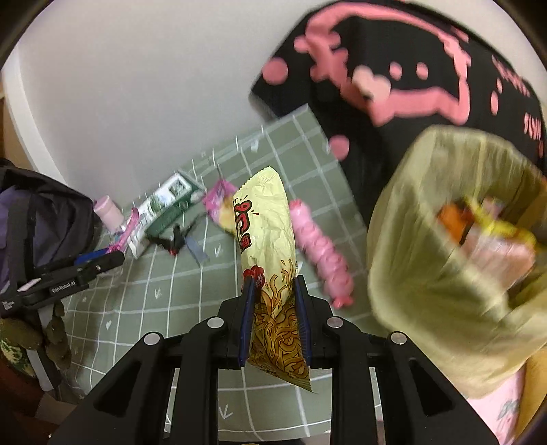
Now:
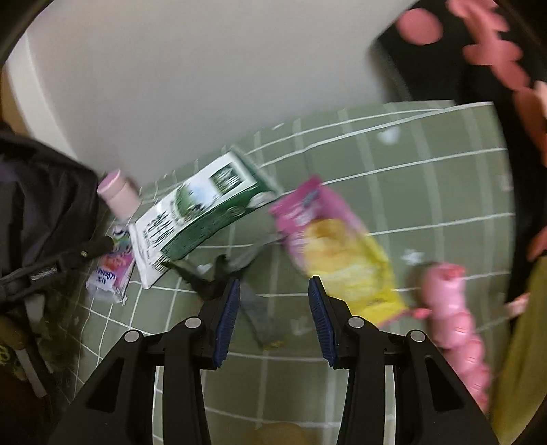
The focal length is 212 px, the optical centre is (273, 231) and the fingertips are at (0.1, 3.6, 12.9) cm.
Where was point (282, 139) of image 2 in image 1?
[204, 160]
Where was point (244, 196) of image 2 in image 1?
[187, 195]
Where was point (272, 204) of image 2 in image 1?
[203, 198]
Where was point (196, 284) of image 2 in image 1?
[166, 244]
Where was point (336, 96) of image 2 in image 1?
[233, 129]
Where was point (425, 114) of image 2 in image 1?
[271, 128]
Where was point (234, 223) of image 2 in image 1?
[184, 213]
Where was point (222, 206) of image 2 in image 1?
[176, 203]
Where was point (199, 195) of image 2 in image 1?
[163, 199]
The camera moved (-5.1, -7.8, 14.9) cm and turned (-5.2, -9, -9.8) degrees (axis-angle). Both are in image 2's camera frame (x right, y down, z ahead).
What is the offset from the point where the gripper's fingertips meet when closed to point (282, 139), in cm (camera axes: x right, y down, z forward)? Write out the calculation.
In image 1: (204, 160)
Lens distortion: too large to triangulate
Depth by eye ≈ 20.3 cm
Right of the camera ≈ 0.9 cm
Down from the camera ≈ -9.4 cm
Offset = (right, down, depth) - fingertips = (0.9, -9.4, 20.3) - (0.1, 3.6, 12.9) = (0.8, -13.0, 7.4) cm
If I closed now, would that point be between the fingertips? no
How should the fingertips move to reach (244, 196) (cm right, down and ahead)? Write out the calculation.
In image 1: (187, 195)
Lens distortion: too large to triangulate
Depth by eye ≈ 19.2 cm
Right of the camera = (x - centre x) · depth / focal length = (244 - 273) · 19.2 / 212 = -2.6 cm
Down from the camera = (y - centre y) · depth / focal length = (196 - 231) · 19.2 / 212 = -3.2 cm
Offset = (right, down, depth) - fingertips = (-2.6, -3.2, 19.2) - (0.1, 3.6, 12.9) = (-2.7, -6.8, 6.3) cm
If I closed now, would that point be between the fingertips? no
